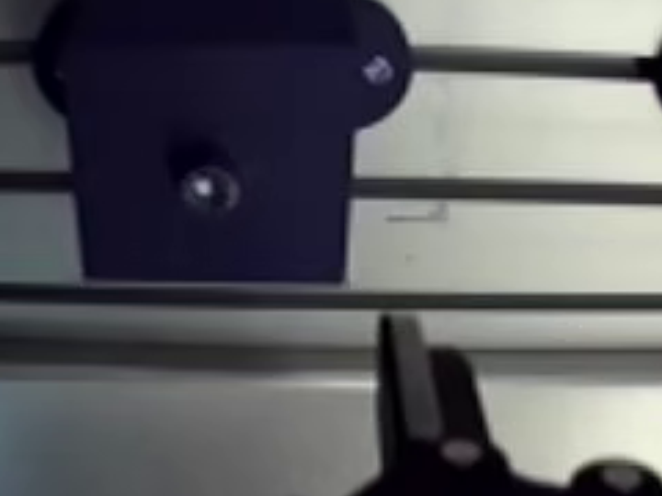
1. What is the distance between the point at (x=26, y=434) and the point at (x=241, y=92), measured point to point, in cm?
approx. 21.6 cm
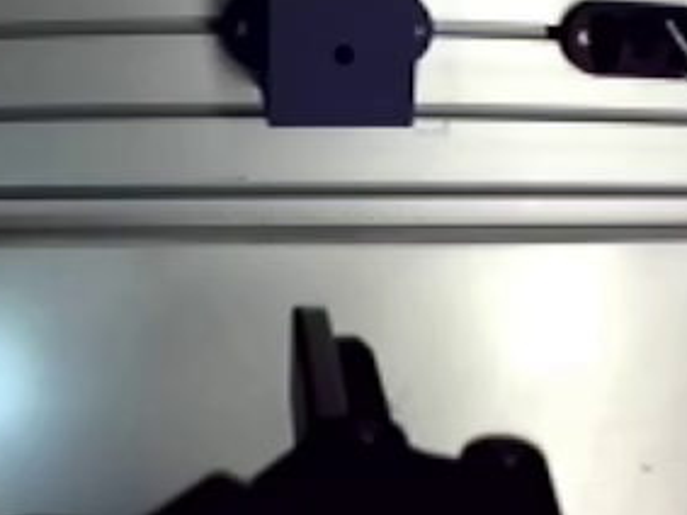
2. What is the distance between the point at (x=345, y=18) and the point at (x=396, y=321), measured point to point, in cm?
approx. 21.7 cm
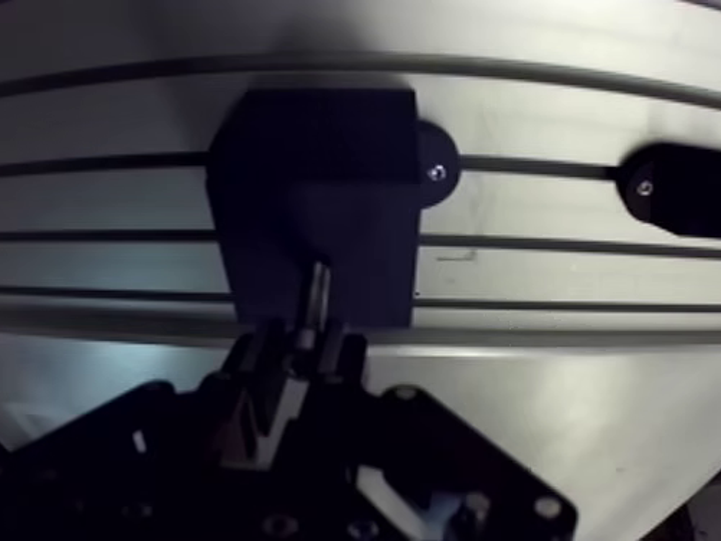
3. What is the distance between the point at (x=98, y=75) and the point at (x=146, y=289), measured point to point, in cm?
approx. 14.9 cm
